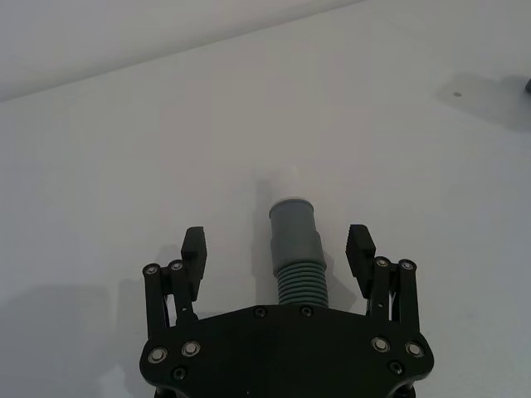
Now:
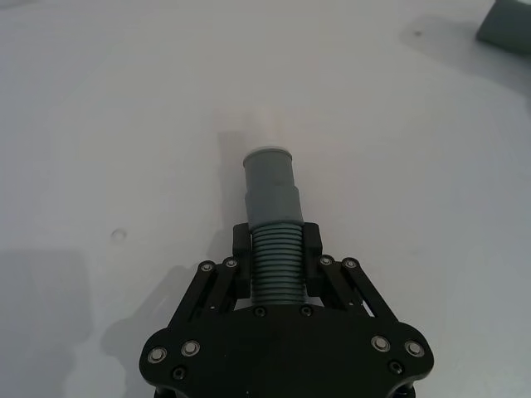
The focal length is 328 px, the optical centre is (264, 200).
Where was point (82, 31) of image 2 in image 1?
[150, 110]
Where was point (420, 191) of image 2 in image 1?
[467, 257]
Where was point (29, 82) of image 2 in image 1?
[105, 155]
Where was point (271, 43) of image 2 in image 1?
[315, 116]
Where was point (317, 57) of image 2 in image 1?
[357, 128]
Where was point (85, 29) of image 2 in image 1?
[152, 108]
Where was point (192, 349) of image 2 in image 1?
on the gripper
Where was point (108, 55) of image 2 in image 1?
[171, 130]
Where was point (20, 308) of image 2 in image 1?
[89, 362]
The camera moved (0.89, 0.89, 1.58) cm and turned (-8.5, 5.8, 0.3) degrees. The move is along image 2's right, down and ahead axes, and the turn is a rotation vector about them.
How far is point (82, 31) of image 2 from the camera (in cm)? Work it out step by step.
Match in image 1: (150, 110)
Lens distortion: small
With the camera's turn undone = (150, 110) rotated by (8.5, -5.8, -0.3) degrees = (103, 50)
Disparity in x = 103 - 82 = 21 px
Pixels from centre = 103 - 264 = -161 px
Depth = (focal length × move right - pixels from centre × move ahead) / disparity = (328 × 0.89 - (-161) × 1.58) / 21 = (291.92 - (-254.38)) / 21 = 546.3 / 21 = 26.0 cm
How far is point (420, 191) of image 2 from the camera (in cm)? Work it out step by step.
Match in image 1: (467, 257)
Lens distortion: small
With the camera's turn undone = (467, 257) rotated by (8.5, -5.8, -0.3) degrees = (421, 205)
Disparity in y = 205 - 191 = 14 px
Pixels from centre = 205 - 200 = 5 px
Depth = (focal length × move down - pixels from centre × move ahead) / disparity = (328 × 0.89 - 5 × 1.58) / 14 = (291.92 - 7.9) / 14 = 284.02 / 14 = 20.3 cm
